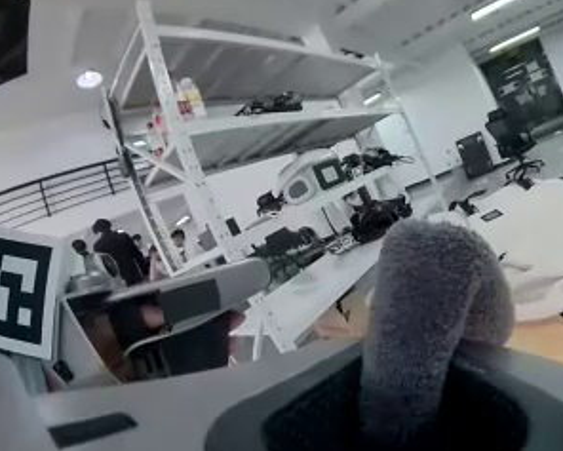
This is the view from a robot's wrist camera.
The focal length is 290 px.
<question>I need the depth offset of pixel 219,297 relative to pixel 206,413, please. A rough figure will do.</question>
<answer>0.13m</answer>
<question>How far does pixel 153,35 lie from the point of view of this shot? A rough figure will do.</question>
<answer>1.00m</answer>
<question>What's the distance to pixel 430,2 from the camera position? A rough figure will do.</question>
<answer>2.89m</answer>
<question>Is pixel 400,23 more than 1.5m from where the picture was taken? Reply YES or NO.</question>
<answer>YES</answer>
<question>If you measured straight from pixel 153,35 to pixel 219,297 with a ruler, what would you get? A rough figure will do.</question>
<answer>1.19m</answer>
